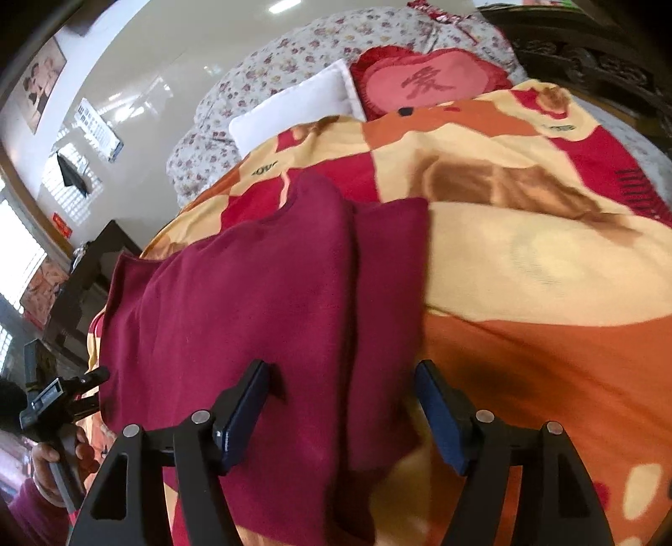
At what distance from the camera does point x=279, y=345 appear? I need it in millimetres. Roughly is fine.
About 122 millimetres.
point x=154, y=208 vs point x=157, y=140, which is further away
Point x=154, y=208.
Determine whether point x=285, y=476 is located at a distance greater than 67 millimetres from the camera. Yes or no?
Yes.
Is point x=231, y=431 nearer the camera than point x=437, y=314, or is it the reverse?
Point x=231, y=431.
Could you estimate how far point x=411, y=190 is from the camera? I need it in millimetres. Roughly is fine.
About 214 millimetres.
